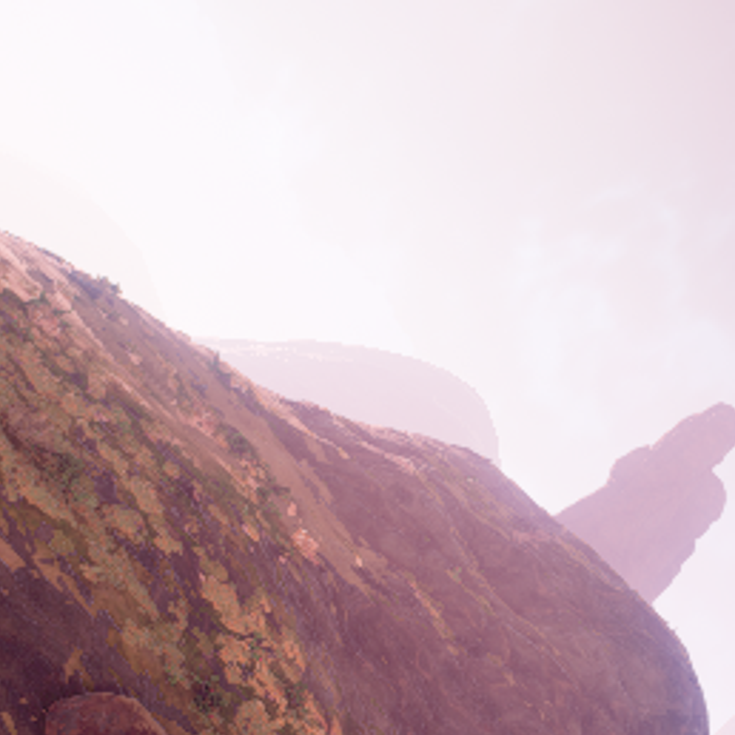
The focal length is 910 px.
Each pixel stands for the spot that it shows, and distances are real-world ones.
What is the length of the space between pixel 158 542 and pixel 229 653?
3.10 meters

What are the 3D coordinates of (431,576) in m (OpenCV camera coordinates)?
(2.92, 9.54, 40.16)

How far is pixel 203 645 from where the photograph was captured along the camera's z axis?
69.3ft

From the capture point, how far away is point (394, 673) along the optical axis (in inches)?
1256

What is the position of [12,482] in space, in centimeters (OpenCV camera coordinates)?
(-645, 232, 1823)

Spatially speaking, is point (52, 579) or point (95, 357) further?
point (95, 357)

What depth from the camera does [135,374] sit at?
30572 mm

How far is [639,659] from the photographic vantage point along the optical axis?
48.1m

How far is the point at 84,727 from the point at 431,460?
40295 mm

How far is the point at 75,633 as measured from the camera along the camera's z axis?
17.1 meters

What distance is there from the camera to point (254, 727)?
2026 centimetres

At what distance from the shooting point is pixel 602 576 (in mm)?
57460

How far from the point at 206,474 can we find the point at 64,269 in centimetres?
1062

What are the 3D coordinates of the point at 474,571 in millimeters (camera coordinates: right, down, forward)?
(5326, 10238, 44091)

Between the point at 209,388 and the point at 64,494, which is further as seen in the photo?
the point at 209,388

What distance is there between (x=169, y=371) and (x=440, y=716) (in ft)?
51.5

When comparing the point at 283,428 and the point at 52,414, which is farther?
the point at 283,428

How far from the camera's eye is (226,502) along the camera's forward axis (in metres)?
26.9

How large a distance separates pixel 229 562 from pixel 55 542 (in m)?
7.28

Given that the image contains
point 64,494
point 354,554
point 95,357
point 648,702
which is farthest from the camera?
point 648,702

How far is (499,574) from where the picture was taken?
4699 cm

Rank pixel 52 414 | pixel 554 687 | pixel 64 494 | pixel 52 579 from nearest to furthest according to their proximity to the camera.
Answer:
1. pixel 52 579
2. pixel 64 494
3. pixel 52 414
4. pixel 554 687

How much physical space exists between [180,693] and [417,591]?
19917mm
